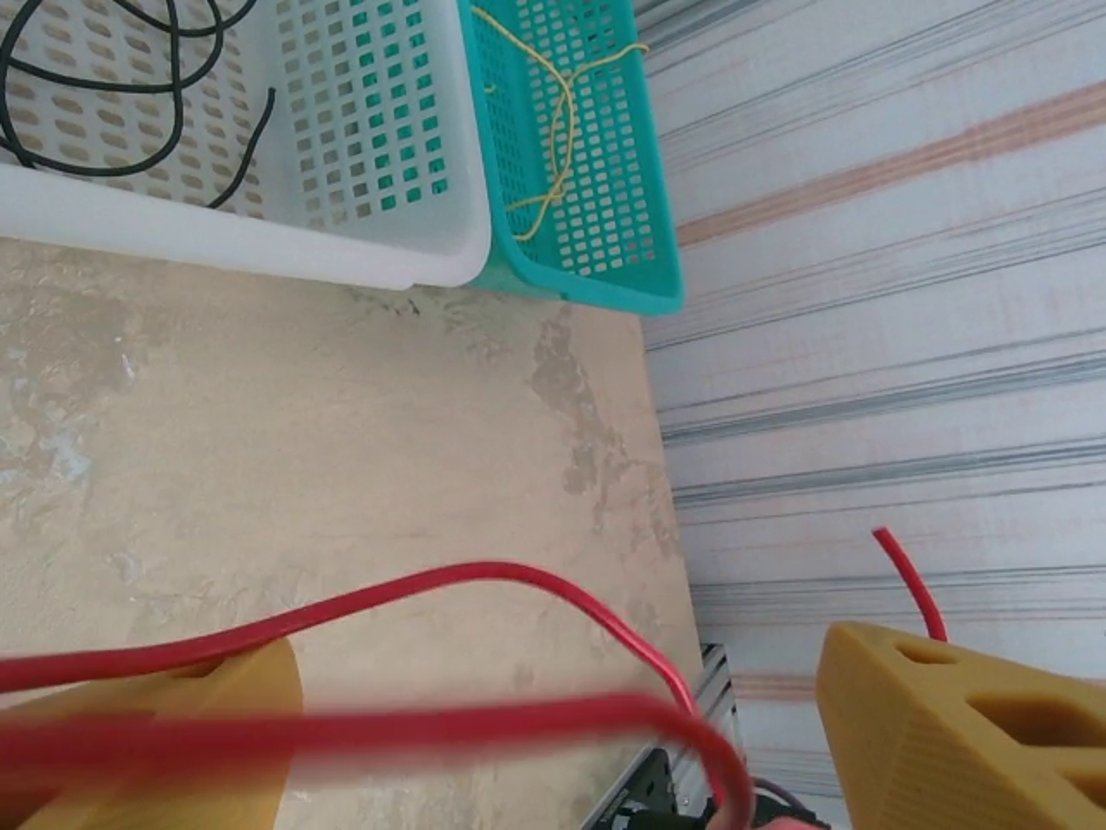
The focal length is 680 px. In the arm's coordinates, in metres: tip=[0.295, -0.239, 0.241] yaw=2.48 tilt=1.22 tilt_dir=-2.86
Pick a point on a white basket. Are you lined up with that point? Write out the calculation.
White basket: at (363, 191)
Spot straight below the gripper: left of the image
Gap right in the image ~ 0.086 m
Gap up in the image ~ 0.223 m
Image right, in the arm's axes = (cos(yaw), sin(yaw)) = (cos(2.48), sin(2.48)) = (-0.789, 0.614)
Image up, in the arm's axes = (-sin(yaw), cos(yaw)) = (-0.614, -0.789)
Move = gap right * image right + gap up * image up = 0.086 * (-0.789, 0.614) + 0.223 * (-0.614, -0.789) = (-0.205, -0.123) m
Target = tip + move = (0.295, -0.239) + (-0.205, -0.123) = (0.090, -0.362) m
Length of the move = sqrt((-0.205)**2 + (-0.123)**2) = 0.239 m
Lined up (within 0.02 m)? 0.239 >= 0.02, so no
